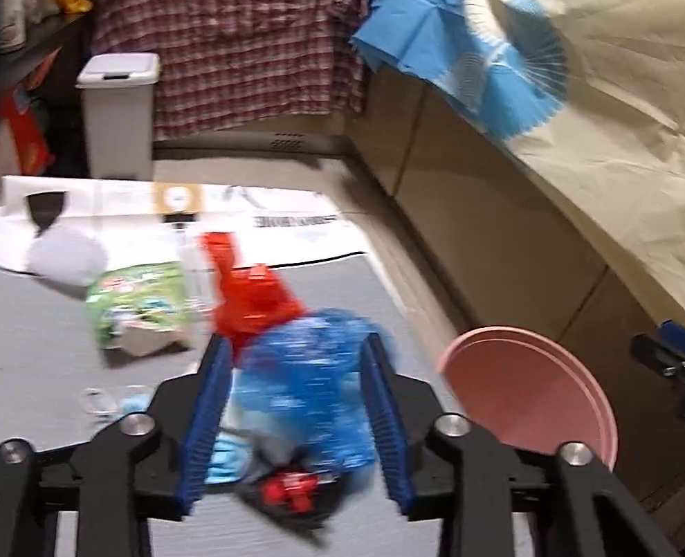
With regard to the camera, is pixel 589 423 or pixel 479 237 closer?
pixel 589 423

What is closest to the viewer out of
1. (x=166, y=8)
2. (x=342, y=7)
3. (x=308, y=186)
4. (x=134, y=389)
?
(x=134, y=389)

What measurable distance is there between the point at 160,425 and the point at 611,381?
2.019 ft

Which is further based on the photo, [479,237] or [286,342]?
[479,237]

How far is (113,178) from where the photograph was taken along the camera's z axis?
93.9cm

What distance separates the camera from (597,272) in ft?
1.742

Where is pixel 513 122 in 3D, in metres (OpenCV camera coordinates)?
(0.260, -0.224, 0.568)

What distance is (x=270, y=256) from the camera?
1.492 feet

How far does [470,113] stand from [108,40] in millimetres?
923

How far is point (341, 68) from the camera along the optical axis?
3.657 ft

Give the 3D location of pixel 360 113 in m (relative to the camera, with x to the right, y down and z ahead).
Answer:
(0.061, -0.486, 1.195)

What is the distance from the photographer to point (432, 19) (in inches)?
29.52

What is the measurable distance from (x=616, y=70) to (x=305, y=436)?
533 mm

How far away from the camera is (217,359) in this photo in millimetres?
101

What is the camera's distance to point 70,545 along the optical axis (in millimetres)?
190

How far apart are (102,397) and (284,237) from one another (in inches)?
10.72

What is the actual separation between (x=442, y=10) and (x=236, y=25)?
0.567m

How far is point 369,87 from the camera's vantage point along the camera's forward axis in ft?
3.762

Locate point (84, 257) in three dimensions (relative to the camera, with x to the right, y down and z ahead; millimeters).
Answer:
(-246, -16, 354)

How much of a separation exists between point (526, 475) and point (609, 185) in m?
0.498

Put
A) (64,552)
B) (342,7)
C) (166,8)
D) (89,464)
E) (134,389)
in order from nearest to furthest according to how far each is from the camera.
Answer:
(89,464) < (64,552) < (134,389) < (166,8) < (342,7)

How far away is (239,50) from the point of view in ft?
3.341
